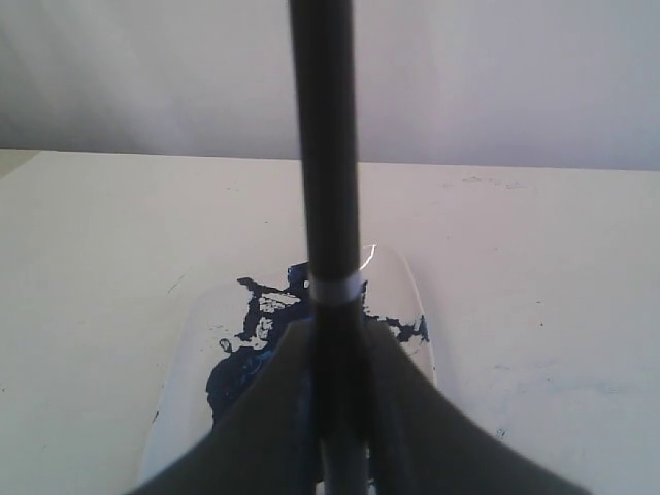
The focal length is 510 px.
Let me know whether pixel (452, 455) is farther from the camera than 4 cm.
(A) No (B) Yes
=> (B) Yes
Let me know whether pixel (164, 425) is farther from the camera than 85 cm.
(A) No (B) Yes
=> (A) No
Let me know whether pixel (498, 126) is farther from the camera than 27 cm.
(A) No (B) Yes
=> (B) Yes
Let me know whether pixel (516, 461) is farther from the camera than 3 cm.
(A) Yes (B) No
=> (A) Yes
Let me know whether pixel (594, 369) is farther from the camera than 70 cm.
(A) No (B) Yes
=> (A) No
